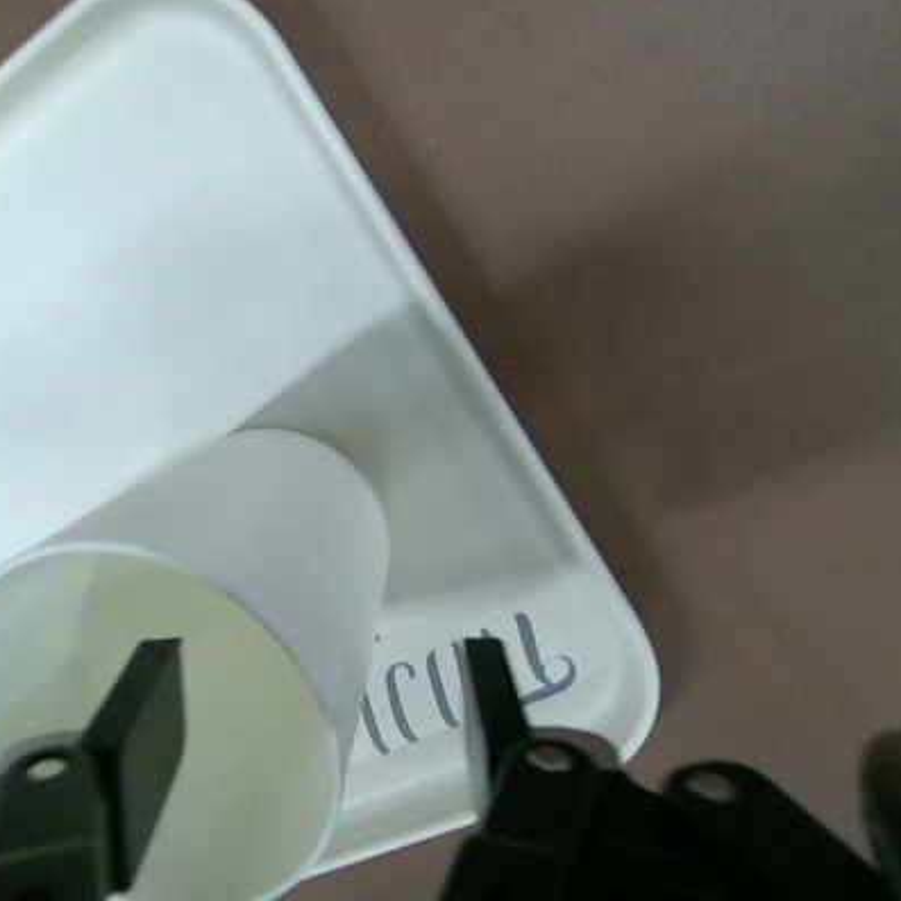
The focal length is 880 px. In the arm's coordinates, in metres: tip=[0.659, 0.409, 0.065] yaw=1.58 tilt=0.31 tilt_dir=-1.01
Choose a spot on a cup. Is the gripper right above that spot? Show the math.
Cup: pixel (293, 527)
Spot straight below the gripper: (378, 567)
Gap right in the image ≈ -0.008 m
Gap up in the image ≈ 0.026 m
Image right, in the arm's axes = (cos(yaw), sin(yaw)) = (cos(1.58), sin(1.58)) = (-0.009, 1.000)
Image up, in the arm's axes = (-sin(yaw), cos(yaw)) = (-1.000, -0.009)
Move = gap right × image right + gap up × image up = -0.008 × (-0.009, 1.000) + 0.026 × (-1.000, -0.009) = (-0.026, -0.008) m
New position = tip + move = (0.659, 0.409) + (-0.026, -0.008) = (0.633, 0.401) m
Distance to move = √((-0.026)² + (-0.008)²) = 0.027 m
Lined up (within 0.02 m)? 0.027 ≥ 0.02, so no
